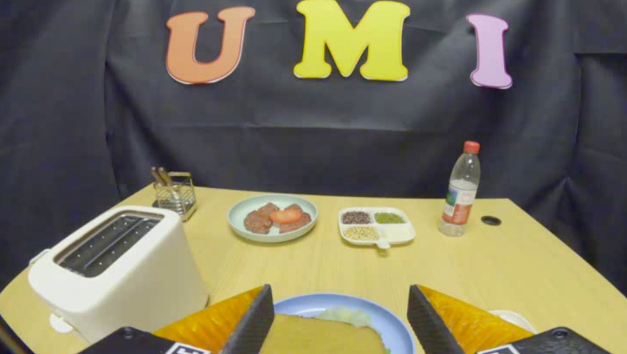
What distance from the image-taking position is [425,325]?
10.5cm

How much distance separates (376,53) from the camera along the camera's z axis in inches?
29.98

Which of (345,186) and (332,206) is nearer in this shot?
(332,206)

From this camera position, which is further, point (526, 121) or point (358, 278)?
point (526, 121)

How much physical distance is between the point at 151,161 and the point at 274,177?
474mm

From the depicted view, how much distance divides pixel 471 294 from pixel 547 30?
1040 mm

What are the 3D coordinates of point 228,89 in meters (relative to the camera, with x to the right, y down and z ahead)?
(-0.278, -0.310, 0.815)

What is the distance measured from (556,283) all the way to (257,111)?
92.5 cm

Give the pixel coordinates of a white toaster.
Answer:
(123, 270)

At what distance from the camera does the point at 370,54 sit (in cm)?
76.5

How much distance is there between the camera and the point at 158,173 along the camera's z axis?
0.539 meters

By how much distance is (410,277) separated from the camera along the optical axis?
43.1 centimetres

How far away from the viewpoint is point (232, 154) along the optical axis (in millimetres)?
876

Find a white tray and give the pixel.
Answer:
(513, 319)

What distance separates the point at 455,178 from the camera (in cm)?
52.1

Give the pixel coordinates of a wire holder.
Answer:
(174, 191)

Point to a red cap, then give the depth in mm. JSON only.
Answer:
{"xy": [471, 147], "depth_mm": 490}

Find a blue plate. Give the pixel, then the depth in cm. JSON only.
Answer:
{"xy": [403, 347], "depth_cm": 25.9}

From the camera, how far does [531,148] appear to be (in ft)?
2.496

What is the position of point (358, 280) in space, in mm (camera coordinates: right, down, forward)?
(71, 198, 431)

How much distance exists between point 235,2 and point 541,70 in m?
1.095
